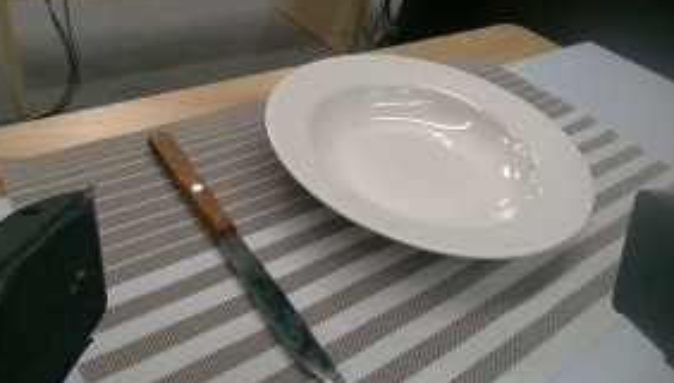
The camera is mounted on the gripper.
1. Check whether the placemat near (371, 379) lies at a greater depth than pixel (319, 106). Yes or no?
No.
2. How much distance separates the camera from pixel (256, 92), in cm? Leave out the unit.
45.1
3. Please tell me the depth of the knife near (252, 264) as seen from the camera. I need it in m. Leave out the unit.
0.267
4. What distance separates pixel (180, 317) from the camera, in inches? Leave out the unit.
9.4
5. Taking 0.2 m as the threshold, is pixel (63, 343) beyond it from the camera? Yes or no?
No.
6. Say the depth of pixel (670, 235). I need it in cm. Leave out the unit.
8.5
